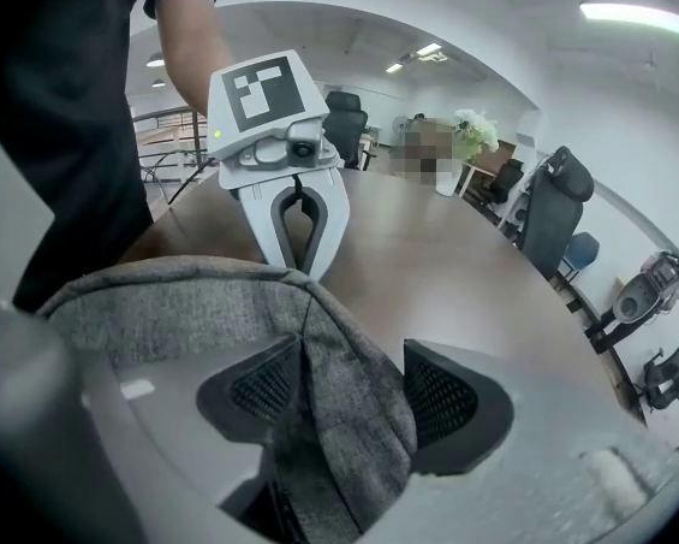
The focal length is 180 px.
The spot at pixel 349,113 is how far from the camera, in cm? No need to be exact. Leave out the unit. 134
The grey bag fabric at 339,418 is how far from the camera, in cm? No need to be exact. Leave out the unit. 8
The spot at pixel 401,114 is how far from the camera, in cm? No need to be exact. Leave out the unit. 487
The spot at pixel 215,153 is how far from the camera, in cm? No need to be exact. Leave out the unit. 10
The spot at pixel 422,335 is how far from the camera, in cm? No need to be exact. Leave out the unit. 18
